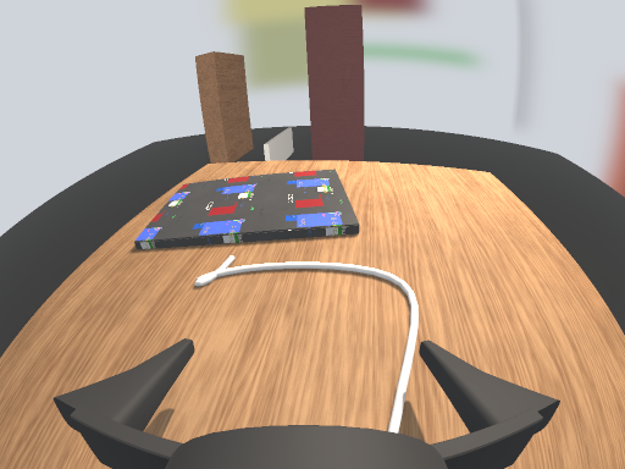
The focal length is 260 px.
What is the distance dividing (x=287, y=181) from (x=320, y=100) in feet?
7.249

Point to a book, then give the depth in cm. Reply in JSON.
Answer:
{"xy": [253, 210], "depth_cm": 26.2}

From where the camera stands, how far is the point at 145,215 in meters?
0.294

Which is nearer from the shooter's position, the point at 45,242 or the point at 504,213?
the point at 504,213

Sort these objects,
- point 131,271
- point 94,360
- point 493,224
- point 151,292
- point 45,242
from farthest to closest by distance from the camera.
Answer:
point 45,242 → point 493,224 → point 131,271 → point 151,292 → point 94,360

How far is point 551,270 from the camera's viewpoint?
0.546 ft

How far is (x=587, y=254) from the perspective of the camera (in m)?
1.037

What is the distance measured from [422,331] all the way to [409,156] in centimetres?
280.9

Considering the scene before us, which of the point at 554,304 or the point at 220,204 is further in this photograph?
the point at 220,204

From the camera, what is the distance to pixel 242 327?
0.495 feet

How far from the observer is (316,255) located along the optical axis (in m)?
0.210

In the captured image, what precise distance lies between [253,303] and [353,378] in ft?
0.271

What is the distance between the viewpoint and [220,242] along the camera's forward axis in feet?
0.752

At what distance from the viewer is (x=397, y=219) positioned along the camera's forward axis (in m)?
0.253

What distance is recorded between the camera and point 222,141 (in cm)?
244.8

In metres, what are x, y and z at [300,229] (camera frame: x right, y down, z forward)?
(-0.010, -0.005, 0.228)

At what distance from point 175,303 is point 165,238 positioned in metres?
0.084

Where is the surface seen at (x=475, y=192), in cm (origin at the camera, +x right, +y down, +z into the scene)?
(22.2, -5.7, 30.6)
